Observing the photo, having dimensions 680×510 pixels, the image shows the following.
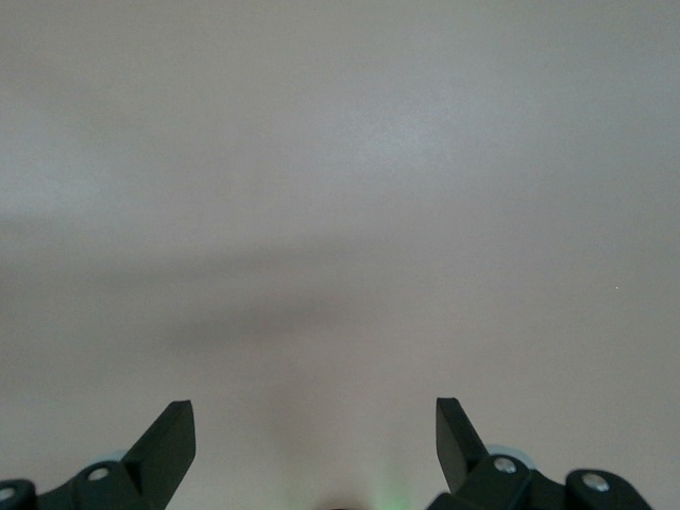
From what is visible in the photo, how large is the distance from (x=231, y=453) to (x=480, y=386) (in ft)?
1.350

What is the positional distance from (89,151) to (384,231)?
448mm

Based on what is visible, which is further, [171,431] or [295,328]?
[295,328]

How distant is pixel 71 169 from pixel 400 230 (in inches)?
19.39

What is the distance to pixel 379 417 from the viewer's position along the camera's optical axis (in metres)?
0.657

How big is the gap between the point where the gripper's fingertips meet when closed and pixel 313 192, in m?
0.474

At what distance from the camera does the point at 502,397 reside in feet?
2.116

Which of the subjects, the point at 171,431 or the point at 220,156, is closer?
the point at 171,431

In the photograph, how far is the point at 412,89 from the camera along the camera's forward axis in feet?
1.921

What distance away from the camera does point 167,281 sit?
0.626 meters

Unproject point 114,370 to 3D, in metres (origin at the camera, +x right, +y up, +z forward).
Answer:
(-0.358, -0.178, 0.638)

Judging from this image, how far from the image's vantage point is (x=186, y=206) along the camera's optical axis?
2.008 feet

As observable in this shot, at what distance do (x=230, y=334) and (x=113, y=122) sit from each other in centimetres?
35.6

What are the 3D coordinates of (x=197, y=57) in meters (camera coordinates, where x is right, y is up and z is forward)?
(-0.209, 0.285, 0.585)

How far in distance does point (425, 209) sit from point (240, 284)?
30.2cm

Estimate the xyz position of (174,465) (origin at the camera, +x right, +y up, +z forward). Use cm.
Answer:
(-5.5, -6.8, 13.3)

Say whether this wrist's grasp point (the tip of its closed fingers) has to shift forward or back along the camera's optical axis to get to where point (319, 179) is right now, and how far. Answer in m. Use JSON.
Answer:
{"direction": "forward", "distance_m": 0.443}

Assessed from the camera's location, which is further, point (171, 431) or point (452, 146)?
point (452, 146)

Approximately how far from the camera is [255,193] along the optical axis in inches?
24.05

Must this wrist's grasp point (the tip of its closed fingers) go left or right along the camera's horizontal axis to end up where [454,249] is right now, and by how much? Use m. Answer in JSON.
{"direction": "right", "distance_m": 0.179}

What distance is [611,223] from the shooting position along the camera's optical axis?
24.38 inches

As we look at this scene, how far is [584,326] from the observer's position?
640mm

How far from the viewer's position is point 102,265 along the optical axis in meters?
0.619

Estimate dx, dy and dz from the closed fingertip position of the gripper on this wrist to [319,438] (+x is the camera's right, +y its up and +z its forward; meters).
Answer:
(-0.027, -0.233, 0.497)

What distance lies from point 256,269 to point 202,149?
0.636 feet
